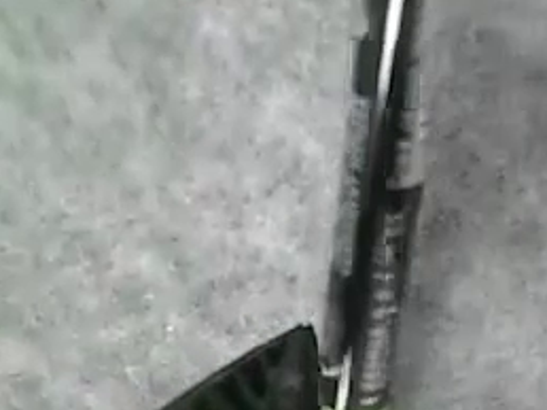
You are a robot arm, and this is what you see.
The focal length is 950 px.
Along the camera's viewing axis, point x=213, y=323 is 0.148 meters out.
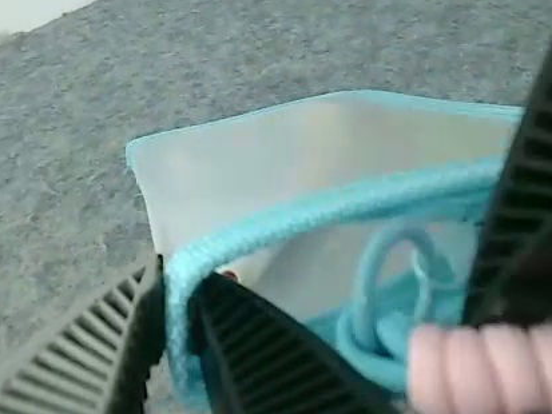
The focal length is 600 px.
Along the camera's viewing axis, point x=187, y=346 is 0.120 meters out.
